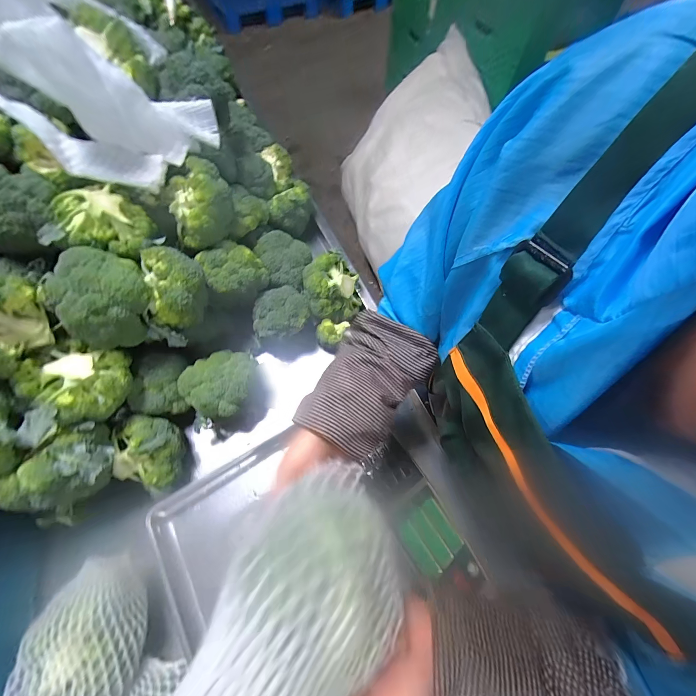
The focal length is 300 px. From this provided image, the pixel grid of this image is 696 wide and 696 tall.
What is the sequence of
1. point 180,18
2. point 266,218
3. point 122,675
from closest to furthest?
point 122,675 → point 266,218 → point 180,18

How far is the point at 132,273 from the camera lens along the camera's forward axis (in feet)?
1.327

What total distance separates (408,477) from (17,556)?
0.541 meters

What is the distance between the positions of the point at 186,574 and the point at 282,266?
1.547ft

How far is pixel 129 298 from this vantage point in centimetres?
38.9

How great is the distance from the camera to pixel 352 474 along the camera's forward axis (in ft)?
0.943

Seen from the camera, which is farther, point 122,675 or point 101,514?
point 101,514

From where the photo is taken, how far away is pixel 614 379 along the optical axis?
0.163m

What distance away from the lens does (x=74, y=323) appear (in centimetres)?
37.6

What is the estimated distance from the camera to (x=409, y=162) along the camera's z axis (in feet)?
4.491

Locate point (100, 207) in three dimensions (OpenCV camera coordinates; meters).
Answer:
(-0.331, -0.188, 0.402)

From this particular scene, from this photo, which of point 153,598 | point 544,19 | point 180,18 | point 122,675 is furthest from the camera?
point 544,19

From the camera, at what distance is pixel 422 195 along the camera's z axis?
1232 millimetres

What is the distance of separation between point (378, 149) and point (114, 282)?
126.4cm

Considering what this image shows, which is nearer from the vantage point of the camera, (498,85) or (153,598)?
(153,598)

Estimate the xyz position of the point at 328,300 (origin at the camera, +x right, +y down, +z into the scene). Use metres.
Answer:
(-0.035, -0.088, 0.558)

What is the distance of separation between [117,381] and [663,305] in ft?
1.797

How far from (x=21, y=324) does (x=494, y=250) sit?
1.747 feet

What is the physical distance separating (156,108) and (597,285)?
1.908ft

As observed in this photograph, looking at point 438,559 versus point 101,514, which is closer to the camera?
point 438,559

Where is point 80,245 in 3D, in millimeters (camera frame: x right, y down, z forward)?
(-351, -134, 394)

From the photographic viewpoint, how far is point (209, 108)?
0.476 m

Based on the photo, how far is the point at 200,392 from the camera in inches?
18.05
